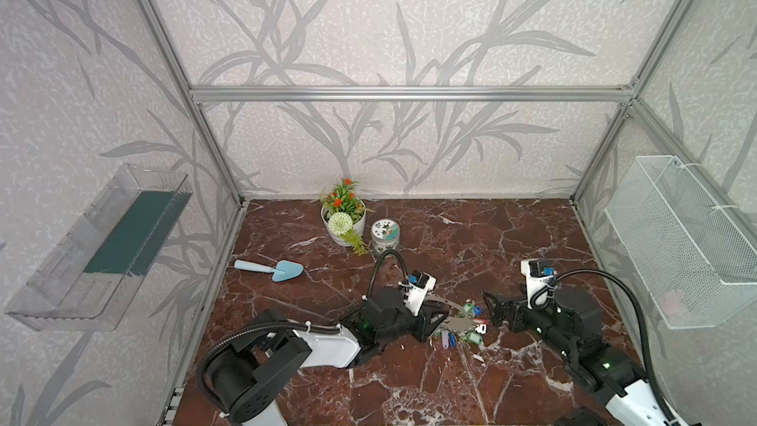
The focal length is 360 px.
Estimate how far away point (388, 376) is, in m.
0.858
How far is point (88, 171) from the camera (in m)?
0.673
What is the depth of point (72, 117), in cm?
64.1
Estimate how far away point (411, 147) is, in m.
1.134
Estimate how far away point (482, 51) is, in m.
0.914
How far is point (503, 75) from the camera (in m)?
0.964
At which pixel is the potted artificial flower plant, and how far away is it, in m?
(342, 213), 0.989 m
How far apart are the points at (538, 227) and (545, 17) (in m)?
0.601
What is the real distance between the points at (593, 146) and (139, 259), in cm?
123.9
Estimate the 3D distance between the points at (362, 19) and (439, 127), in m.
0.368
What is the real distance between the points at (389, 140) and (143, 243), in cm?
71.4
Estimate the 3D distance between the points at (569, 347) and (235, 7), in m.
0.998
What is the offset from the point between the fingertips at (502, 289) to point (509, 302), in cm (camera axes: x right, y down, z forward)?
-1.4, 0.8, -9.6
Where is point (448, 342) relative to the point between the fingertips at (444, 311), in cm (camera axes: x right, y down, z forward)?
1.6, 8.8, 4.5
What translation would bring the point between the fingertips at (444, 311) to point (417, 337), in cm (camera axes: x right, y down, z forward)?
-7.0, 4.0, -6.8
